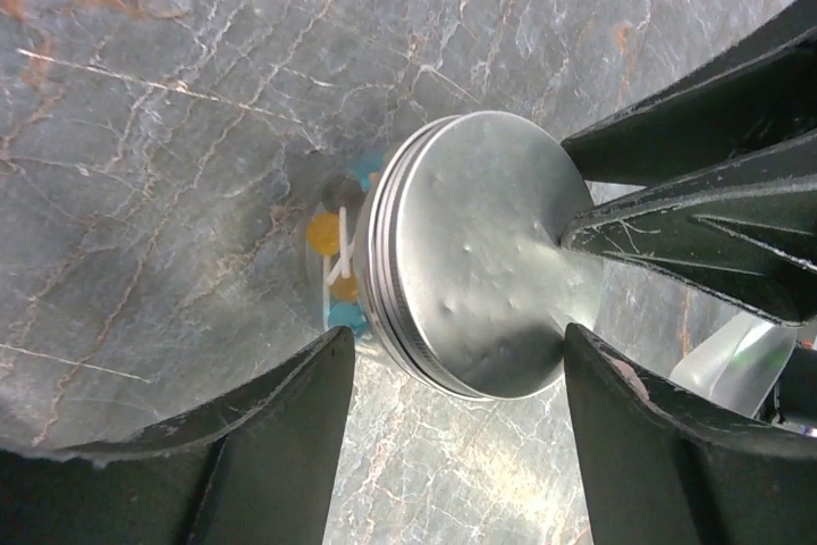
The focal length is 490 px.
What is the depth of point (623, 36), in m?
0.273
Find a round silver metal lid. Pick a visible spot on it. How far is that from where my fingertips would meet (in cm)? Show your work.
Where the fingertips would meet: pixel (456, 335), depth ≈ 14.9 cm
Round silver metal lid: pixel (473, 286), depth ≈ 12.8 cm
Forward = object depth - fingertip depth = 12.8 - 14.9 = -2.1 cm
Right of the fingertips ≈ 0.5 cm
Down from the fingertips ≈ -1.5 cm
Total distance = sqrt(forward^2 + right^2 + down^2) = sqrt((-2.1)^2 + 0.5^2 + (-1.5)^2) = 2.6 cm
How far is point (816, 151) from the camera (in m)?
0.115
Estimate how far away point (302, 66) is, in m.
0.167
